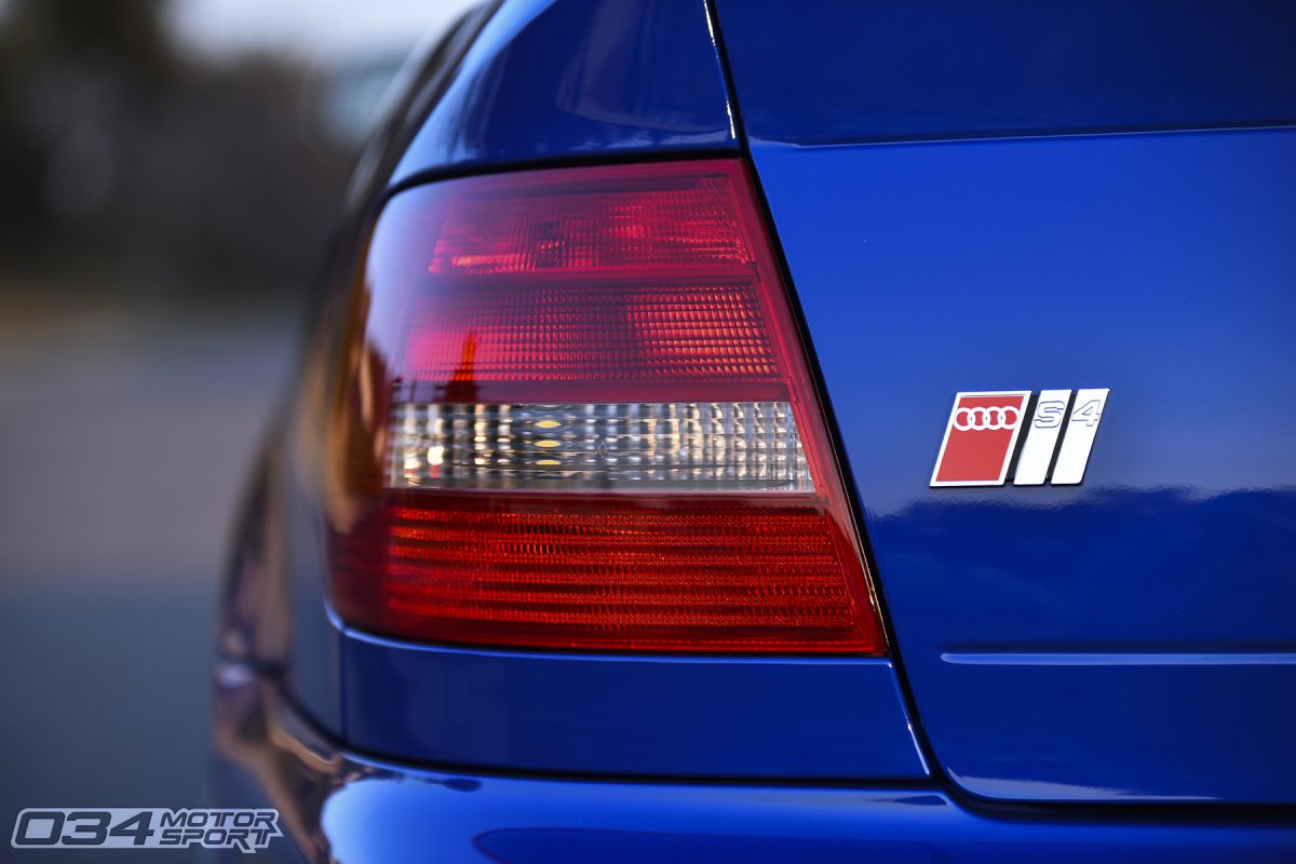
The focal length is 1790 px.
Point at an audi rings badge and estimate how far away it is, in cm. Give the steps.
Position in the image: (1002, 432)
Edge pixels: (935, 457), (1101, 420)
Size in the image = √((1101 - 935)² + (457 - 420)²) = 170 px
Real size ≈ 8.8 cm
Depth = focal length × real size / size in the image = 1790 × 8.8 / 170 = 92.7 cm
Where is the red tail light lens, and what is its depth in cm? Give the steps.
Position in the image: (588, 426)
Edge pixels: (369, 258), (882, 650)
Size in the image = √((882 - 369)² + (650 - 258)²) = 646 px
Real size ≈ 35.5 cm
Depth = focal length × real size / size in the image = 1790 × 35.5 / 646 = 98.4 cm
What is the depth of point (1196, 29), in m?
0.965
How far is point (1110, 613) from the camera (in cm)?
94.6
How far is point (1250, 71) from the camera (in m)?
0.954
